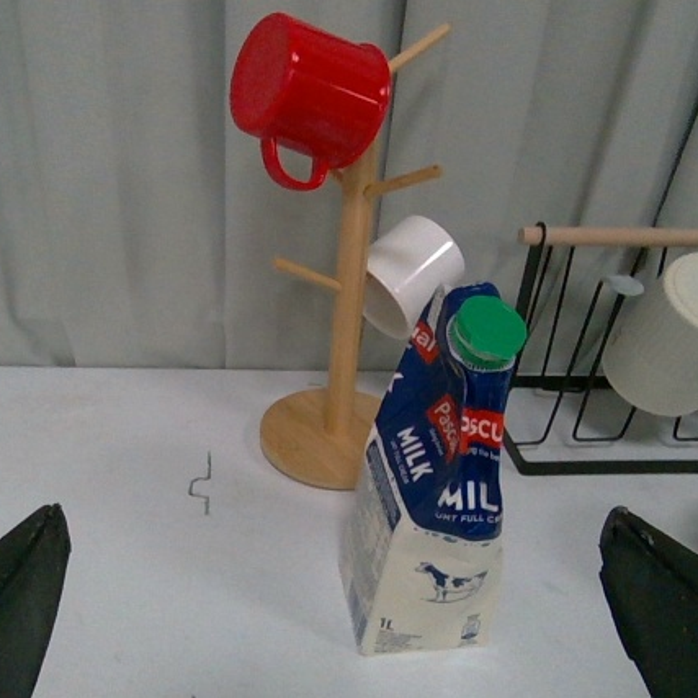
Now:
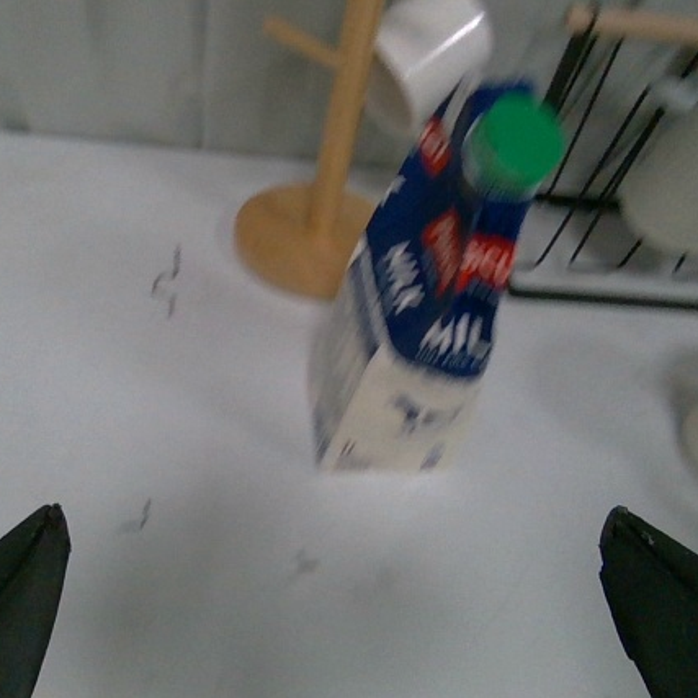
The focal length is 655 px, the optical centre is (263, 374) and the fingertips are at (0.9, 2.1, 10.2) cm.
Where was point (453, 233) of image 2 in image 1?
[451, 408]
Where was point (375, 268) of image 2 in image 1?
[387, 449]
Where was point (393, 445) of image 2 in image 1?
[428, 617]
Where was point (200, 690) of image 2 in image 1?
out of view
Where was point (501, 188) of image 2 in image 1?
[482, 365]
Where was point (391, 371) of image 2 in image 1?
[414, 538]
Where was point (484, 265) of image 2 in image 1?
[481, 429]
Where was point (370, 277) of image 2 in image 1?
[384, 457]
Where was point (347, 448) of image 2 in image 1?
[384, 624]
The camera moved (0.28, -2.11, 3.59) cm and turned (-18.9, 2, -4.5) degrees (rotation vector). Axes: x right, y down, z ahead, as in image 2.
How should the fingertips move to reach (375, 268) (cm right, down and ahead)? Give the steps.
Match in image 1: (387, 449)
Lens distortion: small
With the camera's turn undone = (387, 449) rotated by (18.9, -2, 4.5) degrees = (367, 240)
Disparity in y = 240 − 268 = -28 px
Pixels from centre = 240 − 374 = -134 px
Depth = (focal length × move down − pixels from centre × move ahead) ÷ disparity = (655 × (-2.11) − (-134) × 3.59) ÷ (-28) = (-1382.05 − (-481.06)) ÷ (-28) = -900.99 ÷ (-28) = 32.2 cm
Right of the camera = (x − centre x) × depth ÷ focal length = (375 − 263) × 32.2 ÷ 655 = 5.5 cm
Down from the camera = (y − centre y) × depth ÷ focal length = (268 − 374) × 32.2 ÷ 655 = -5.2 cm
From the fingertips = (right, down, depth) − fingertips = (5.5, -5.2, 32.2) − (0.9, 2.1, 10.2) = (4.6, -7.3, 22.0) cm
Between the fingers? no
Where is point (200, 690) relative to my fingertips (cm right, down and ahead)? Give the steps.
Match in image 1: out of view, so can't triangulate
Estimated depth ≈ 28.9 cm
Right of the camera ≈ -2.8 cm
Down from the camera ≈ 14.1 cm
From the fingertips = (right, down, depth) − fingertips = (-2.8, 14.1, 28.9) − (0.9, 2.1, 10.2) = (-3.7, 12.0, 18.7) cm
Between the fingers? no
